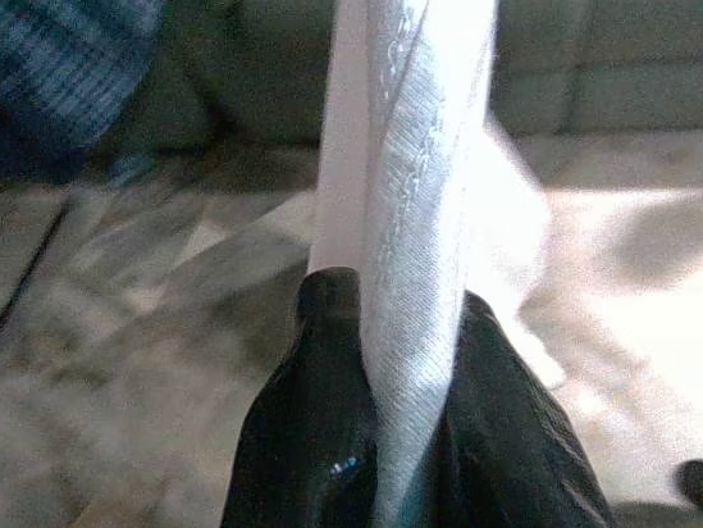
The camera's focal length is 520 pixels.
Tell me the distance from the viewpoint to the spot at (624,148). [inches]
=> about 37.9 inches
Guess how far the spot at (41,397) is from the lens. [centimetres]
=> about 97.6 centimetres
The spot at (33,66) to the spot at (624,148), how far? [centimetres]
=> about 99.7 centimetres
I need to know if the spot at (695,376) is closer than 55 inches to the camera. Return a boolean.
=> true
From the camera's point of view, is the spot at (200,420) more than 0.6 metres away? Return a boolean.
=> true
